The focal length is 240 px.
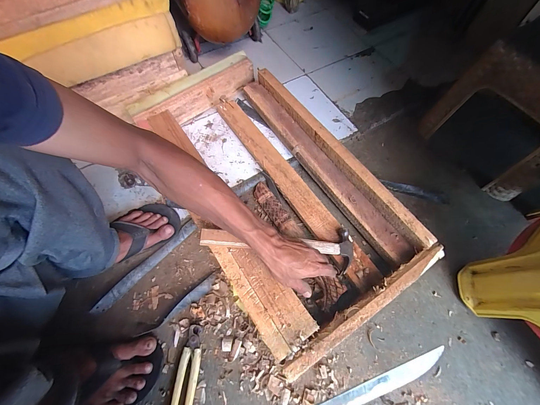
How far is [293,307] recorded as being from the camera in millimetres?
449

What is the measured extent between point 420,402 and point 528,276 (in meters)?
0.294

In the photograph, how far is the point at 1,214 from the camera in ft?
0.723

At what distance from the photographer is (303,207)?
0.582 meters

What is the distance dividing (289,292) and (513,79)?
0.637m

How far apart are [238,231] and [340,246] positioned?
25.1cm

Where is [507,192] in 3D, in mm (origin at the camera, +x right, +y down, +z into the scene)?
(582, -25, 588)

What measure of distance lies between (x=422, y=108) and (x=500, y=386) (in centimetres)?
71.2

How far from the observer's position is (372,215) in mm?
559

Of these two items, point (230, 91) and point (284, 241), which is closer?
point (284, 241)

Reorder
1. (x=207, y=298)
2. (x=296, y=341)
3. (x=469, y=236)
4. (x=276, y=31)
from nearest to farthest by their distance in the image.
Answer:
1. (x=296, y=341)
2. (x=207, y=298)
3. (x=469, y=236)
4. (x=276, y=31)

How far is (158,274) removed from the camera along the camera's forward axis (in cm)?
56.0

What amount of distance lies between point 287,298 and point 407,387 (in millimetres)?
282

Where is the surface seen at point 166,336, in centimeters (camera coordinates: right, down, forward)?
(-21.5, 28.0, 50.0)

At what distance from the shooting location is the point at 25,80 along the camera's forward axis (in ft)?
0.670

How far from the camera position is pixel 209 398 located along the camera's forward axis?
453mm

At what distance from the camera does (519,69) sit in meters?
0.489

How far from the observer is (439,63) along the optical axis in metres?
0.807

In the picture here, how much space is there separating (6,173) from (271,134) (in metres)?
0.577

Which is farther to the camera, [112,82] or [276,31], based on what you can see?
[276,31]

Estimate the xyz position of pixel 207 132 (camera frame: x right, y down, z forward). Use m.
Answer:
(-0.186, -0.209, 0.715)

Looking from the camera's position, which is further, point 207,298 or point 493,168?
point 493,168

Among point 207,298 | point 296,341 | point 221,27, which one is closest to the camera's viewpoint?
point 296,341
